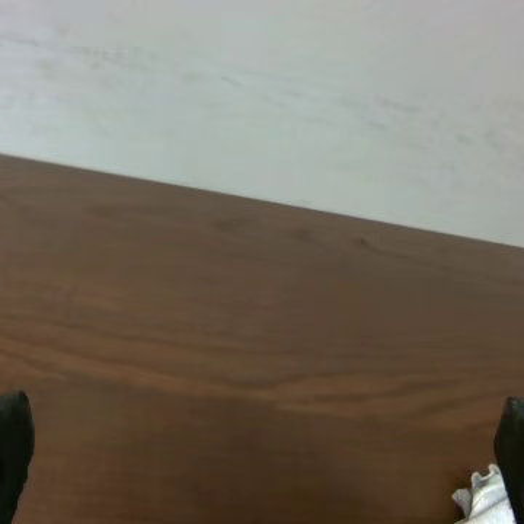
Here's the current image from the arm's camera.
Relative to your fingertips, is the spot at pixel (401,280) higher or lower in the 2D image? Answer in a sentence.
The spot at pixel (401,280) is higher in the 2D image.
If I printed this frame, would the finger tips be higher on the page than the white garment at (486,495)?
Yes.
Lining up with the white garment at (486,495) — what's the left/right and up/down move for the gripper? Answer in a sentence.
Go 4.6 in to the right and 5.7 in down.
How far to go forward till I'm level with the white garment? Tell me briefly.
4.0 in ahead.
